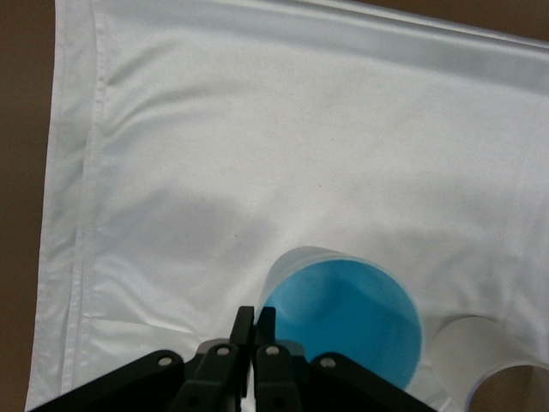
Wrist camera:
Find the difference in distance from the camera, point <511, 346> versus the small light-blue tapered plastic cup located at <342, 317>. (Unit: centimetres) Approx. 8.2 centimetres
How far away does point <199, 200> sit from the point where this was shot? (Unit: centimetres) Approx. 34.7 centimetres
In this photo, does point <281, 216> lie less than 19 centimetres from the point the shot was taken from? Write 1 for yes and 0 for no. 0
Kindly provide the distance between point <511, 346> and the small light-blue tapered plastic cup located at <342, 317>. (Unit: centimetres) Approx. 19.7 centimetres
